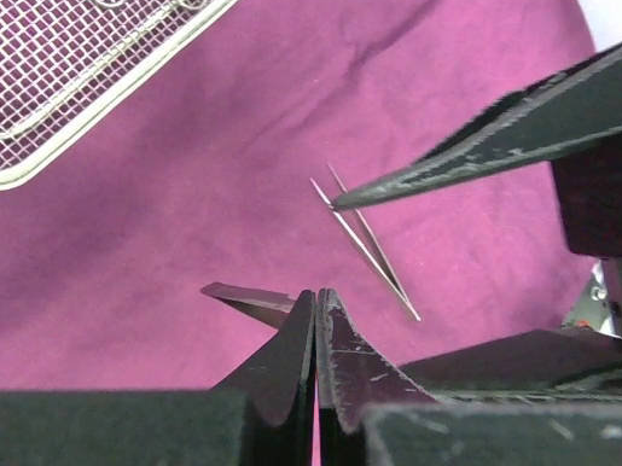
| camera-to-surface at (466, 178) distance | 139mm |
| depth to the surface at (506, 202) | 445mm |
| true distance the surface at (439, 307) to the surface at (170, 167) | 228mm |
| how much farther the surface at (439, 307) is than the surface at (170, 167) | 112mm |
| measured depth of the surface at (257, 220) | 317mm |
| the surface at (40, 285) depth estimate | 253mm |
